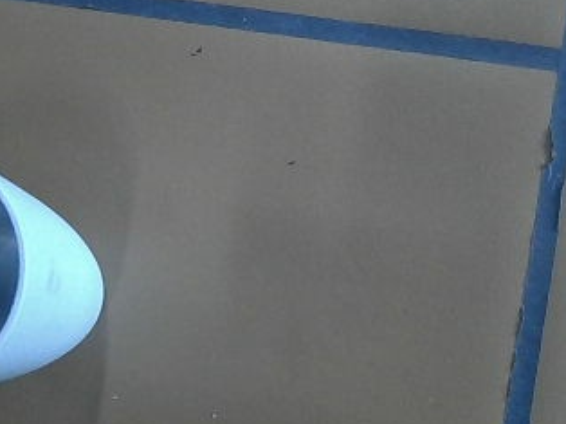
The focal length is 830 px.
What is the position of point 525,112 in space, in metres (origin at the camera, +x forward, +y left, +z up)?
(0.349, -0.101, 0.041)

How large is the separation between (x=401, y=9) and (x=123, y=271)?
163 millimetres

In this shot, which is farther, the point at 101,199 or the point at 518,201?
the point at 101,199

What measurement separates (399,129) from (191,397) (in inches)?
5.62

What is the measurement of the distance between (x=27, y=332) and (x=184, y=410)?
95 mm

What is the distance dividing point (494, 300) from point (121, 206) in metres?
0.16

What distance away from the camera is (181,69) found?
371 mm

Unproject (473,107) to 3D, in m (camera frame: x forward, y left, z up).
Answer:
(0.352, -0.080, 0.044)

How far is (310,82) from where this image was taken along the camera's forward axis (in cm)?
36.3

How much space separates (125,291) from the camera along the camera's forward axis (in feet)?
1.17

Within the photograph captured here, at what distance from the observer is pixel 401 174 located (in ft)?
1.15

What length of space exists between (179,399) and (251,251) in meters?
0.07

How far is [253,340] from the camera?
13.66 inches

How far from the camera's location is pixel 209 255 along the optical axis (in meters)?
0.35

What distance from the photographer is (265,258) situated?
35.2 cm

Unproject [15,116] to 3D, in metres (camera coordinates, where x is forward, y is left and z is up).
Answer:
(0.377, 0.118, 0.042)

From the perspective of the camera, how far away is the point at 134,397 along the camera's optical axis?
349mm

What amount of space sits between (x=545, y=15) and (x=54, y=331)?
9.30 inches

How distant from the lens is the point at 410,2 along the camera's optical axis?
0.36 meters

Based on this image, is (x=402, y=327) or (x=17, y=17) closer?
(x=402, y=327)

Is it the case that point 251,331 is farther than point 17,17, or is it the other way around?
point 17,17
